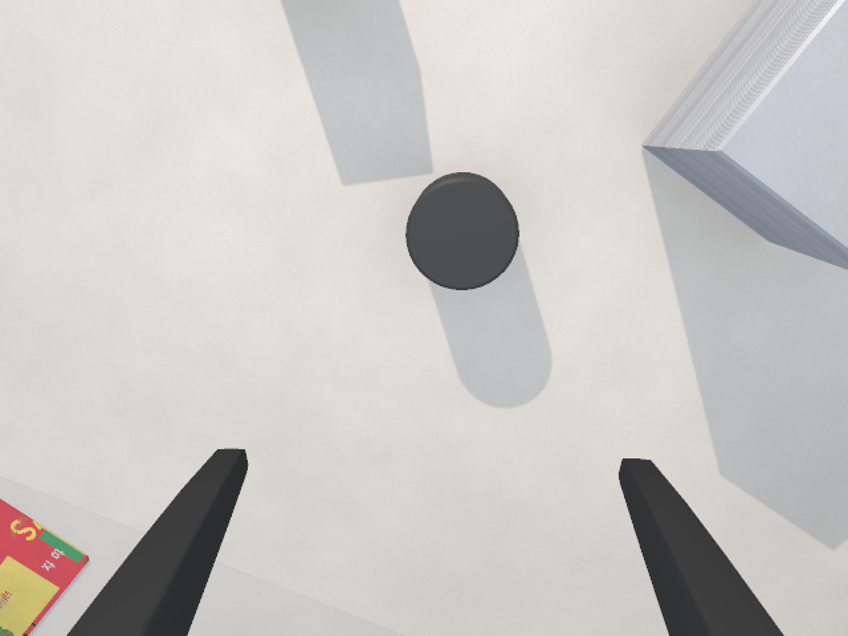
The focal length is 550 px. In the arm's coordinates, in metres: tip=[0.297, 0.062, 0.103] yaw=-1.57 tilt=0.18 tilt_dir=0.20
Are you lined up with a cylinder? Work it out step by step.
Cylinder: at (461, 232)
Where the gripper would land: (443, 328)
Offset right in the picture: about 0.006 m
Offset up in the picture: about 0.041 m
Picture right, in the arm's axes = (cos(yaw), sin(yaw)) = (cos(-1.57), sin(-1.57)) = (0.001, -1.000)
Picture up, in the arm's axes = (-sin(yaw), cos(yaw)) = (1.000, 0.001)
Move = offset right * picture right + offset up * picture up = 0.006 * (0.001, -1.000) + 0.041 * (1.000, 0.001) = (0.041, -0.006) m
Target = tip + move = (0.297, 0.062) + (0.041, -0.006) = (0.338, 0.056) m
Length of the move = sqrt(0.041^2 + (-0.006)^2) = 0.041 m
Lined up (within 0.02 m)? 0.041 >= 0.02, so no
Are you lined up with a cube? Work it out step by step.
Cube: at (771, 126)
Where the gripper would land: (443, 328)
Offset right in the picture: about 0.076 m
Offset up in the picture: about 0.073 m
Picture right, in the arm's axes = (cos(yaw), sin(yaw)) = (cos(-1.57), sin(-1.57)) = (0.001, -1.000)
Picture up, in the arm's axes = (-sin(yaw), cos(yaw)) = (1.000, 0.001)
Move = offset right * picture right + offset up * picture up = 0.076 * (0.001, -1.000) + 0.073 * (1.000, 0.001) = (0.073, -0.076) m
Target = tip + move = (0.297, 0.062) + (0.073, -0.076) = (0.370, -0.014) m
Length of the move = sqrt(0.073^2 + (-0.076)^2) = 0.105 m
Lined up (within 0.02 m)? 0.105 >= 0.02, so no
